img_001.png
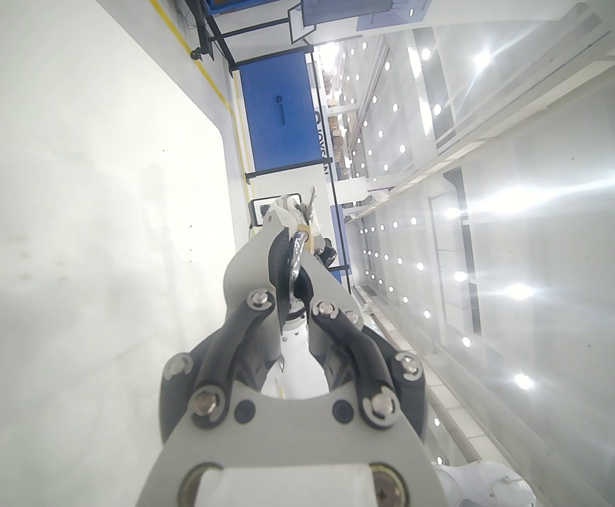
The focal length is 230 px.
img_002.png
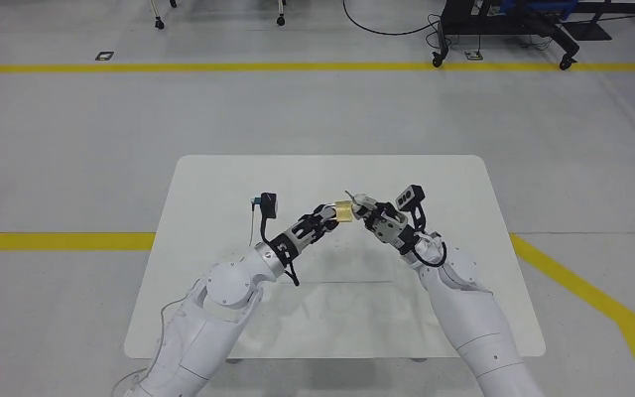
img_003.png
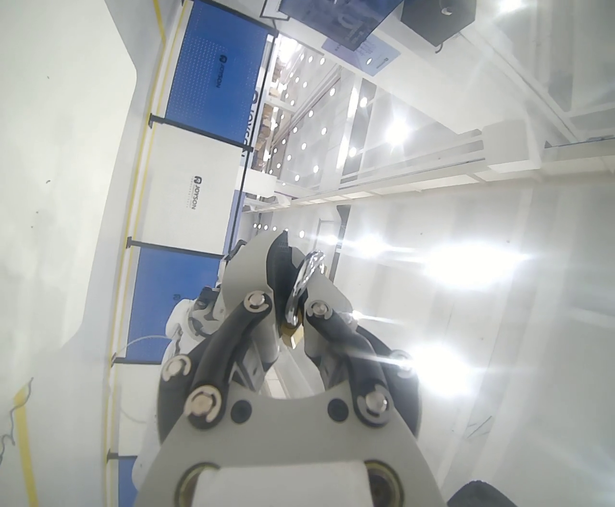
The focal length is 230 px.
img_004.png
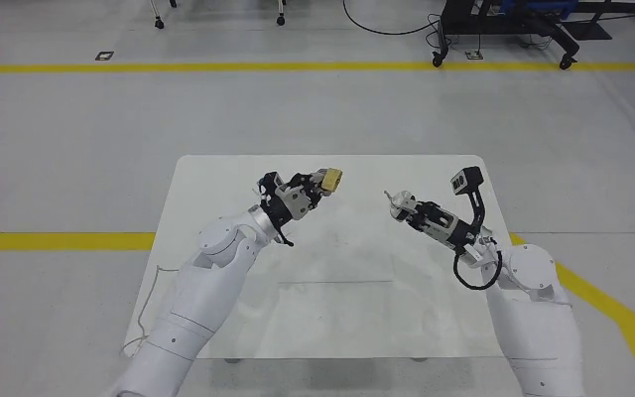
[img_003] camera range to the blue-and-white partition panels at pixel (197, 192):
8.8 feet
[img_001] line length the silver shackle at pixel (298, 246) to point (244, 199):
9.4 feet
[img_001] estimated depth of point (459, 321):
16.0 feet
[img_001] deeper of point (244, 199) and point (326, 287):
Point (244, 199)
